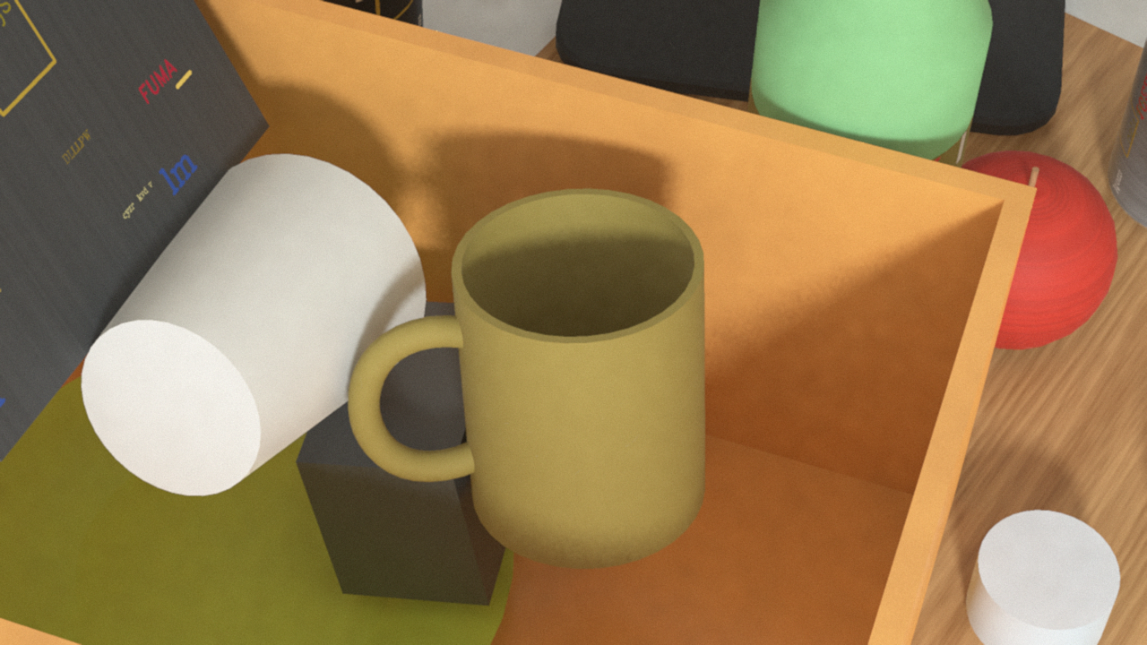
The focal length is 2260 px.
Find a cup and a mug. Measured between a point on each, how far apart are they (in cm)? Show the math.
Cup: at (250, 323), depth ~ 66.3 cm
Mug: at (559, 406), depth ~ 67.4 cm
Difference in the image plane ~ 9.4 cm
Depth difference = 67.4 - 66.3 = 1.1 cm
Straight-line distance = sqrt(difference in the image plane**2 + depth difference**2) = sqrt(9.4**2 + 1.1**2) = 9.5 cm
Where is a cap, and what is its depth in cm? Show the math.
Position in the image: (1042, 582)
Opposite edges: (971, 577), (1119, 577)
Apparent size = 1119 - 971 = 148 px
Physical size ~ 5.2 cm
Depth = focal length * physical size / apparent size = 2260 * 5.2 / 148 = 79.4 cm
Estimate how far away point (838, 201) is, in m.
0.737
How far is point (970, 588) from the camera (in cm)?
80.8
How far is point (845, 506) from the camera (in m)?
0.839
